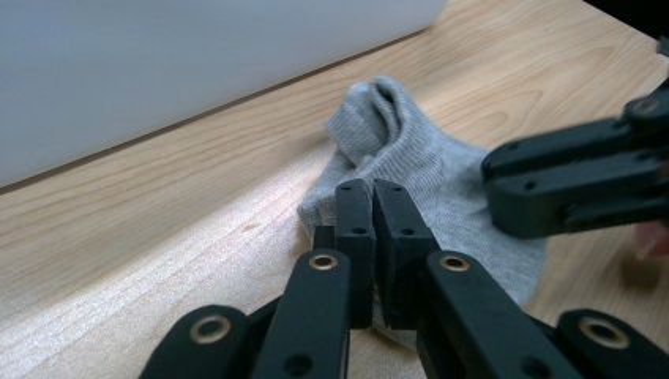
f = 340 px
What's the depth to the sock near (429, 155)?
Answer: about 11.4 cm
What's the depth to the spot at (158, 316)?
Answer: about 9.7 cm
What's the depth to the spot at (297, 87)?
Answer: about 17.2 cm
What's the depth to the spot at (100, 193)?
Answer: about 11.5 cm
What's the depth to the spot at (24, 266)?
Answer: about 9.7 cm
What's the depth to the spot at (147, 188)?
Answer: about 12.0 cm
